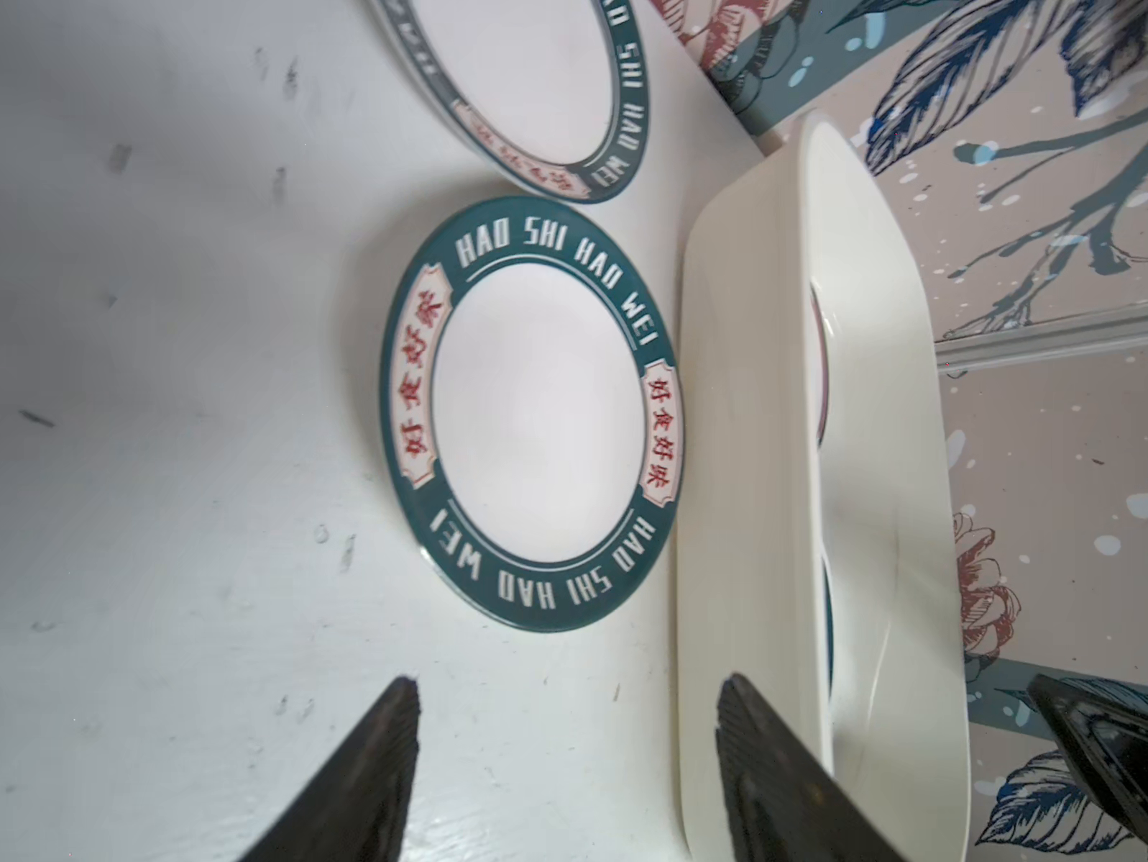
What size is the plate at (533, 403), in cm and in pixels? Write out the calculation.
Real size: about 17.3 cm
Edge pixels: (520, 197), (543, 631)
Apparent size = sqrt((543 - 520)^2 + (631 - 197)^2) = 435 px
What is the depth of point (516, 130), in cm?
23.6
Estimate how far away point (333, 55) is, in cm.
17.8
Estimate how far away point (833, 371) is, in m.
0.499
